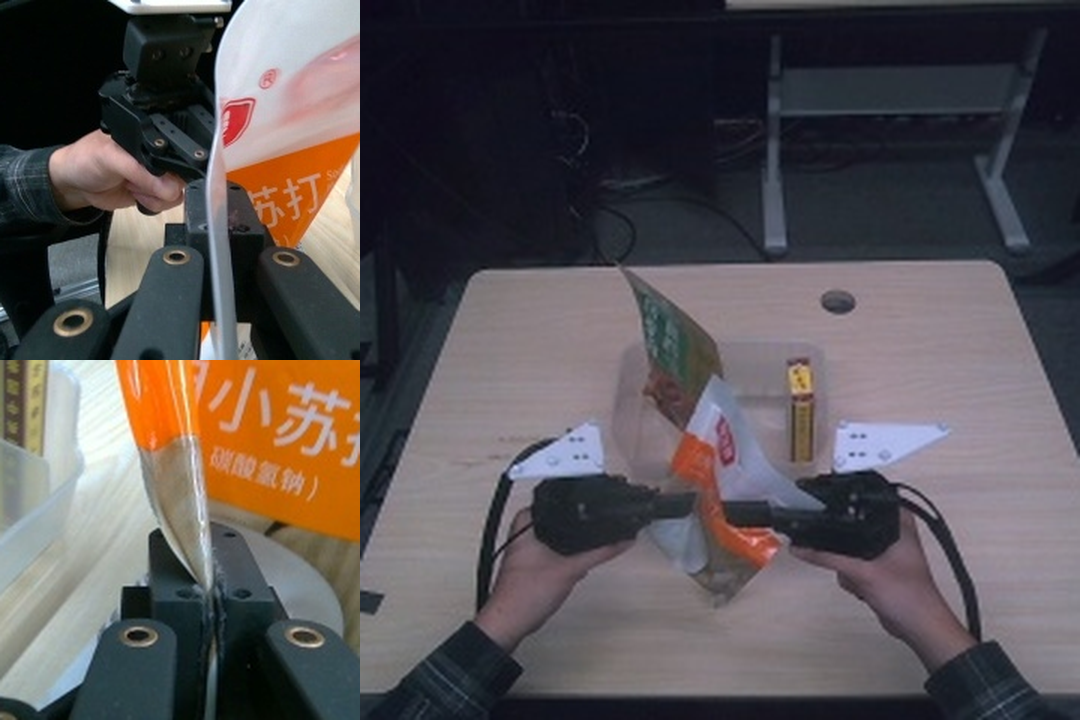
[request] what depth is the spot at pixel (x=287, y=565) at
(in centimetres) A rough figure will do. Answer in a sentence.
[reply] I'd estimate 14 centimeters.
[request] How far is the spot at pixel (x=197, y=636) from where the picture was taken in centimetres? A rough figure will do. Tell me briefly.
[reply] Around 8 centimeters.
[request] Camera-to-spot at pixel (x=192, y=490) range in centimetres? A rough figure will do. Tell me briefly.
[reply] Depth: 9 centimeters.
